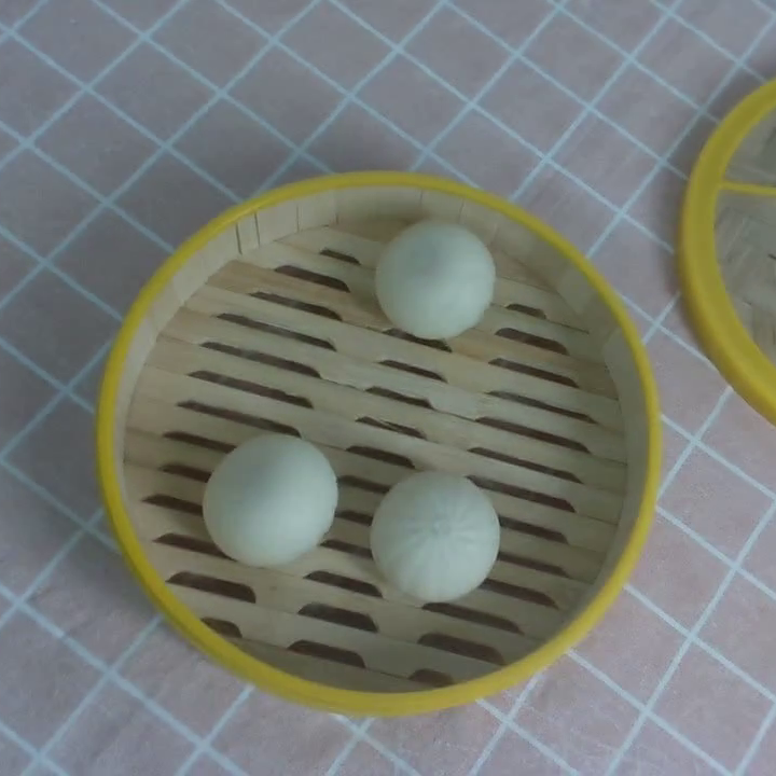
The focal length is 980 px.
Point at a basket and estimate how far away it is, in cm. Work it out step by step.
Pixel: (133, 356)
Edges: (96, 444), (661, 444)
Size in pixels = 661 − 96 = 565 px
Real size ≈ 21.7 cm
Distance = focal length × real size ÷ size in pixels = 980 × 21.7 ÷ 565 = 37.6 cm
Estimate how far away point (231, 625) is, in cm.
37.9
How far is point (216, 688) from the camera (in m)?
0.40
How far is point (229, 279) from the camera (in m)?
0.42
